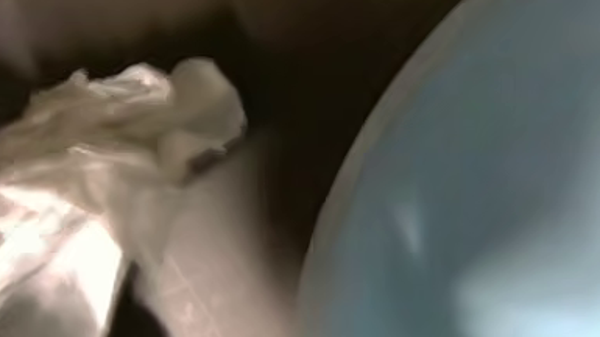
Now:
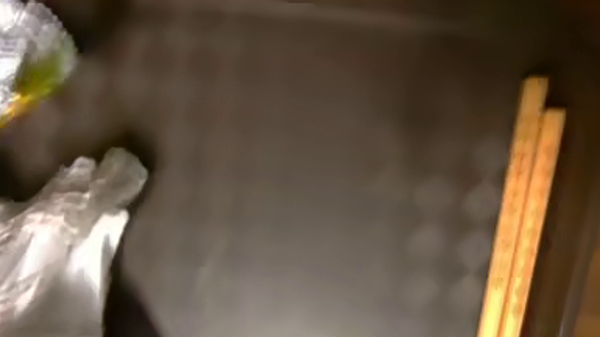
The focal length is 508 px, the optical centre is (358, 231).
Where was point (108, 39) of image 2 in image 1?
out of view
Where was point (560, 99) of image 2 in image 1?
out of view
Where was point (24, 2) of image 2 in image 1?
out of view
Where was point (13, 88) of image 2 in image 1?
out of view
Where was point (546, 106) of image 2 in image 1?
out of view
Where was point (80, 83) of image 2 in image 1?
out of view
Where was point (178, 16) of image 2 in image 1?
out of view
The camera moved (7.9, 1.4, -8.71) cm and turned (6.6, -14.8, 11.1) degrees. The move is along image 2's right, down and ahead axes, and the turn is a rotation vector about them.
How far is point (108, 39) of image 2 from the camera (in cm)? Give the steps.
In image 1: out of view, so can't triangulate
Estimated depth ≈ 18.3 cm
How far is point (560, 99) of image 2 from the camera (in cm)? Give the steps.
In image 1: out of view, so can't triangulate
Estimated depth ≈ 17.3 cm
